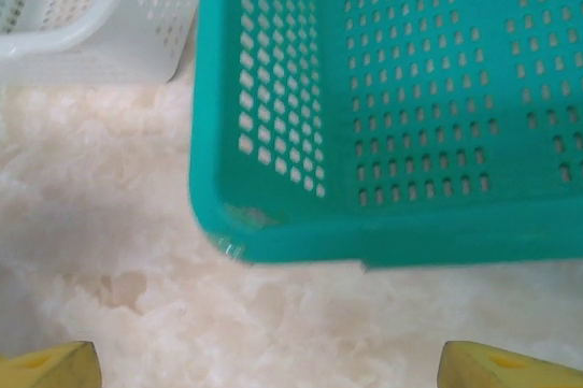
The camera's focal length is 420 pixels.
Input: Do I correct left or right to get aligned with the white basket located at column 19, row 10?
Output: left
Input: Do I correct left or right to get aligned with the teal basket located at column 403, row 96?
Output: right
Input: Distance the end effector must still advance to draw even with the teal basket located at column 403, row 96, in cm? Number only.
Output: 18
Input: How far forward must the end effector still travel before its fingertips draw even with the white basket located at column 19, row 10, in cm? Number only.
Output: 37
